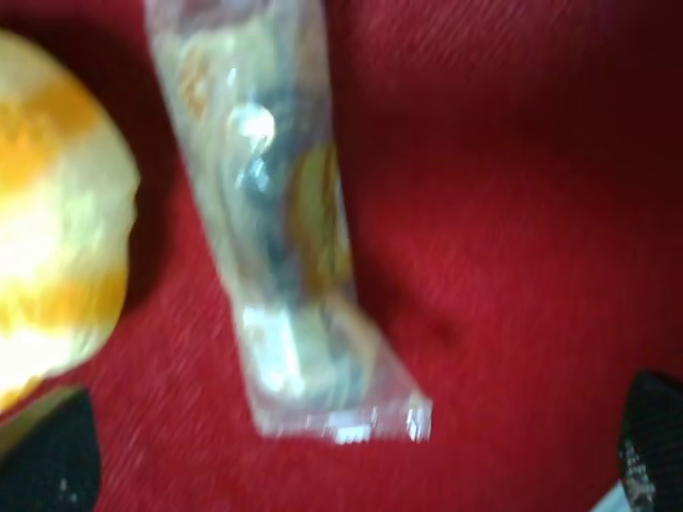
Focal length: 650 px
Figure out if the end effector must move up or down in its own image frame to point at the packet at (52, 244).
The answer is up.
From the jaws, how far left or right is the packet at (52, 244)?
Roughly 71 millimeters left.
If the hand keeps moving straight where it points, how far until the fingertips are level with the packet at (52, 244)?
I'd say 39 millimeters.
